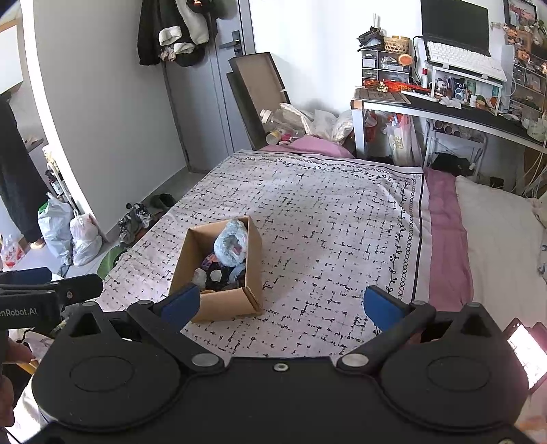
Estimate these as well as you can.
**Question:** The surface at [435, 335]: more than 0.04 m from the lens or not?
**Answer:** Yes

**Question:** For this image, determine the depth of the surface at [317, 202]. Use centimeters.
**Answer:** ~70.2 cm

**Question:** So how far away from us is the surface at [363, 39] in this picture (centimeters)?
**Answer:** ~87.2 cm

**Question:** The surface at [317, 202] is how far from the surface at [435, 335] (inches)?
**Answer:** ~25.2 in

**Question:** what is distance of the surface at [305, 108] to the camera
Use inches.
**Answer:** ~51.3 in

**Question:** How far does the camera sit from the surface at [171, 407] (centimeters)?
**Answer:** ~3.8 cm

